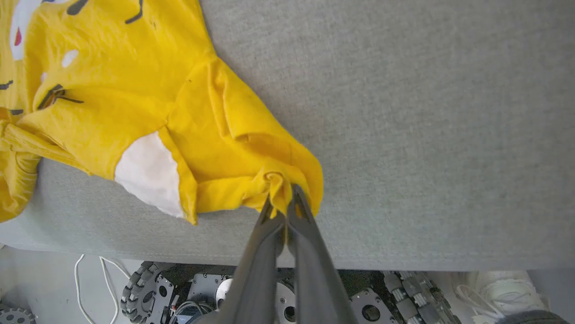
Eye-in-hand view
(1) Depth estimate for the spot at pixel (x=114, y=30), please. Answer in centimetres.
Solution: 15.5 centimetres.
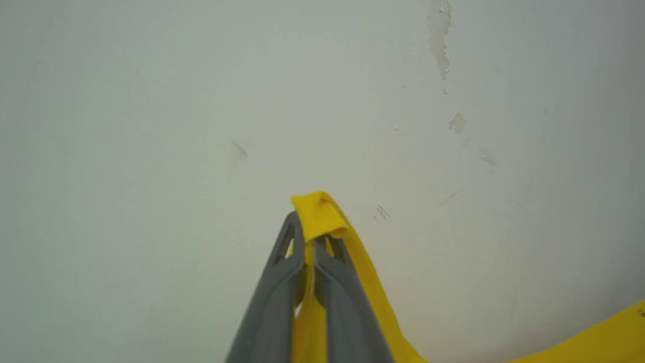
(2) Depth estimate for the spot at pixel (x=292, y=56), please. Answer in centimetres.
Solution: 24.2 centimetres.
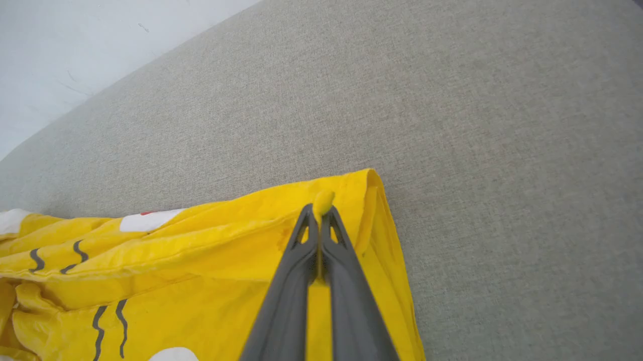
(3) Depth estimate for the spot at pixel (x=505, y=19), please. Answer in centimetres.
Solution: 18.8 centimetres.
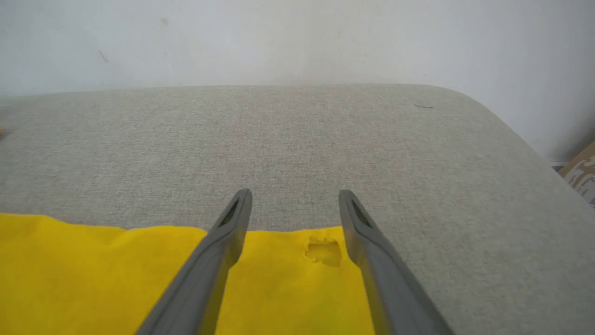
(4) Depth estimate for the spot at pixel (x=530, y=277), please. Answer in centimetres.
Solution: 12.4 centimetres.
